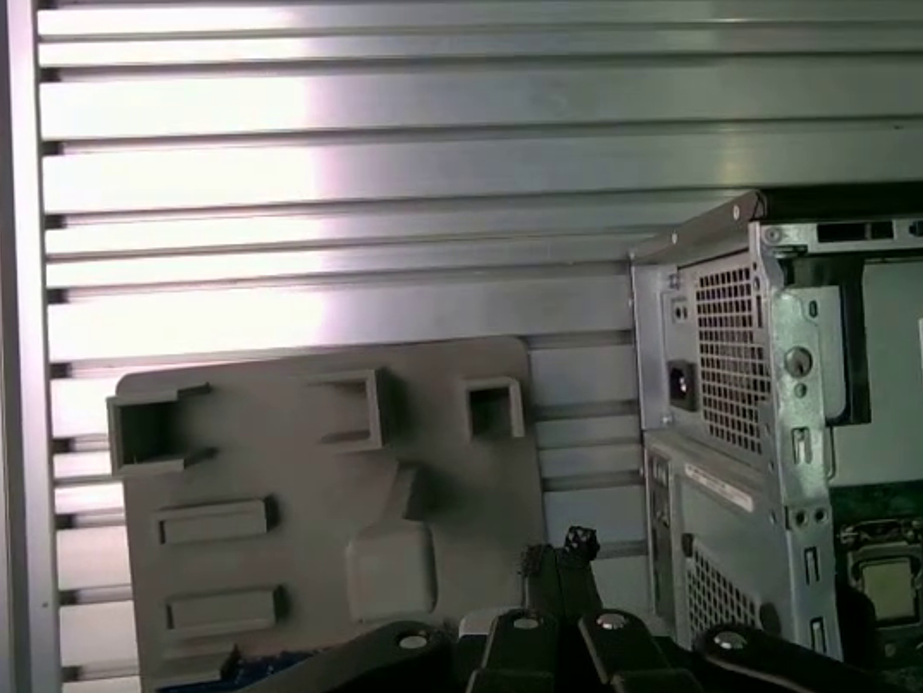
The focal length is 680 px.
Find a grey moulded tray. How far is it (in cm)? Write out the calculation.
Location: (320, 497)
Edge pixels: (129, 543), (541, 497)
Apparent span = sqrt((541 - 129)^2 + (543 - 497)^2) = 415 px
Real span: about 21.7 cm
Distance from the camera = focal length * real span / apparent span = 680 * 21.7 / 415 = 35.6 cm
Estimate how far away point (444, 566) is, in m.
0.365
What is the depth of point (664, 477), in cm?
34.2
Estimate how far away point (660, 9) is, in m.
0.393
